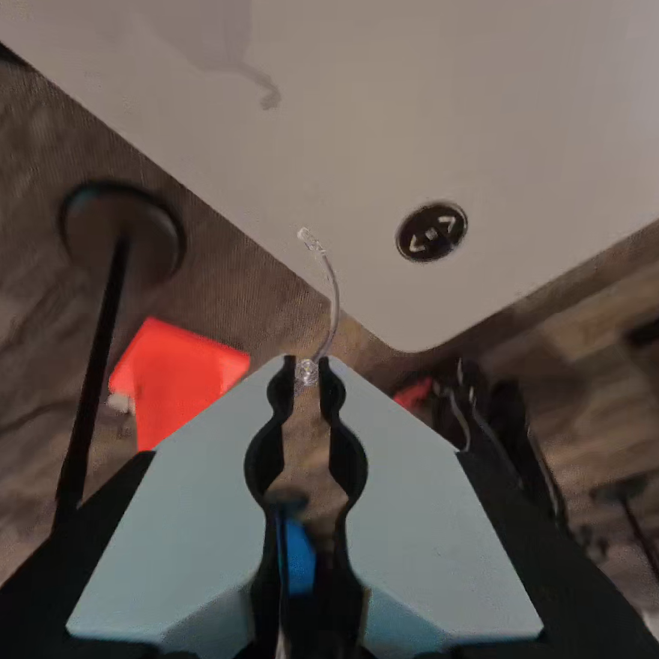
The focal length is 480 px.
Prompt: Find which of point (610,276) and point (652,174) lies farther from the camera. Reply in plain English.
Response: I think point (610,276).

Prompt: When you look at this picture and think about how far things are from the camera, which would you say is nearer, point (103,277) or point (463,258)? Reply in plain English.
Response: Should be point (463,258).

Prompt: depth check: point (589,416) vs point (396,608), which is farther
Reply in plain English.
Response: Point (589,416), it's more distant.

